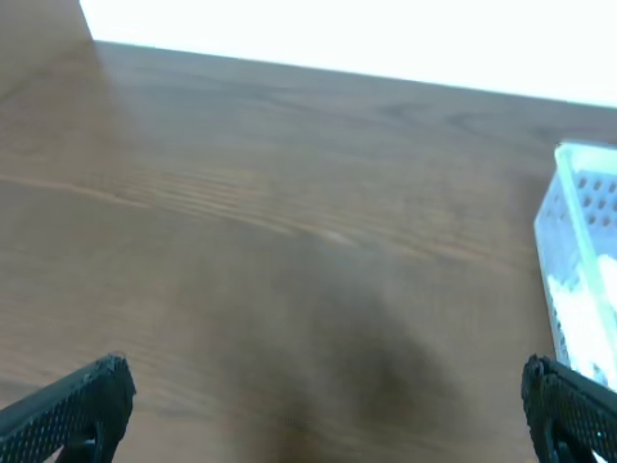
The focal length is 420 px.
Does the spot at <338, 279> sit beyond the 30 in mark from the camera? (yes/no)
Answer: No
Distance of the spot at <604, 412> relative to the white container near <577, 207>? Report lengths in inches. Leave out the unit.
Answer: 11.6
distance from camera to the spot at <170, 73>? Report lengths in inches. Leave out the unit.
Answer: 24.8
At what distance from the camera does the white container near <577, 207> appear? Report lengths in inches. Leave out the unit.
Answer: 12.2
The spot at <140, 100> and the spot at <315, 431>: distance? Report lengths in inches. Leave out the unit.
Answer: 19.3
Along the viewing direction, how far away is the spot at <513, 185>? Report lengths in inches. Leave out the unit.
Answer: 18.1
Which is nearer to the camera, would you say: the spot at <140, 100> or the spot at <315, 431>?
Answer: spot at <315, 431>
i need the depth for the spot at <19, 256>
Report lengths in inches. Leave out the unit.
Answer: 15.3
